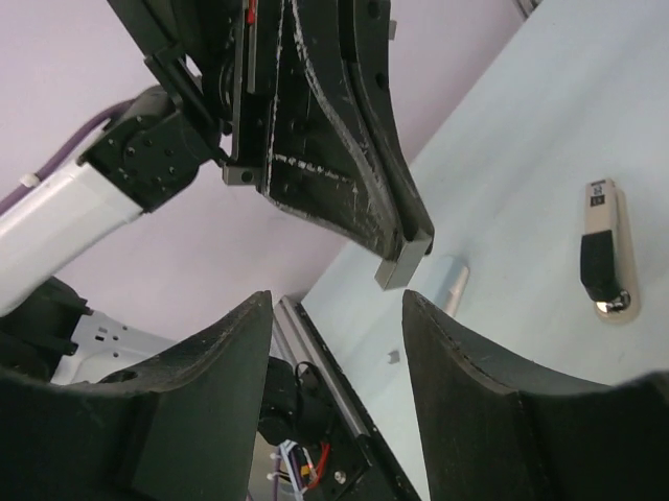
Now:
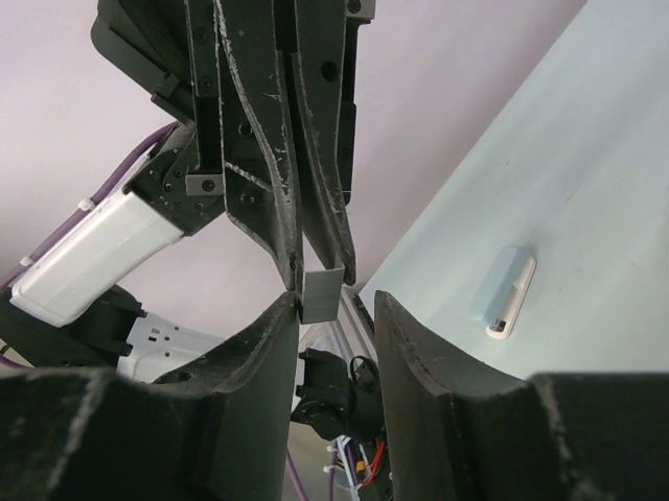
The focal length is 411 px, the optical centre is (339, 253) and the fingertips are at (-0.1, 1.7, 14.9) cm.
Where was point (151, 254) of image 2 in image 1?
[104, 234]
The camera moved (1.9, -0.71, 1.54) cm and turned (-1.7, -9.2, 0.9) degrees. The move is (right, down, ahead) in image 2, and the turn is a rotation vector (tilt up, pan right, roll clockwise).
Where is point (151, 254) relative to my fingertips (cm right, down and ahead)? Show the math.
Same point in image 1: (104, 234)
Lens distortion: small
Without the rotation = (104, 234) rotated by (1.7, 9.2, -0.9) degrees = (184, 227)
Parallax in x = 184 - 151 = 33 px
Pixels from centre = 184 - 339 = -155 px
Depth = (focal length * move right - pixels from centre * move ahead) / parallax = (411 * 1.9 - (-155) * 1.54) / 33 = (780.9 - (-238.7)) / 33 = 1019.6 / 33 = 30.9 cm
Right of the camera ~ -14.3 cm
Down from the camera ~ 0.0 cm
Offset = (right, down, depth) - fingertips = (-14.3, 0.0, 30.9) - (-0.1, 1.7, 14.9) = (-14.2, -1.7, 16.0) cm
If I closed now, would that point be between the fingertips? no
